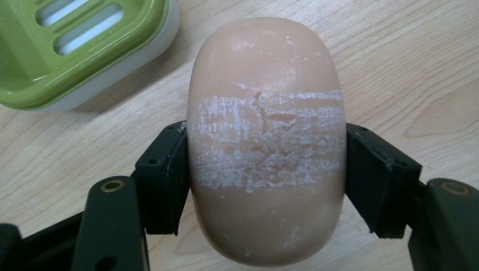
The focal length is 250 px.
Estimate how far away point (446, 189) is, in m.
0.063
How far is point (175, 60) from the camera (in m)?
0.138
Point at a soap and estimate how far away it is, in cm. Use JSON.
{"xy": [267, 124], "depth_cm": 6.6}
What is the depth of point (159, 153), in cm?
7.0
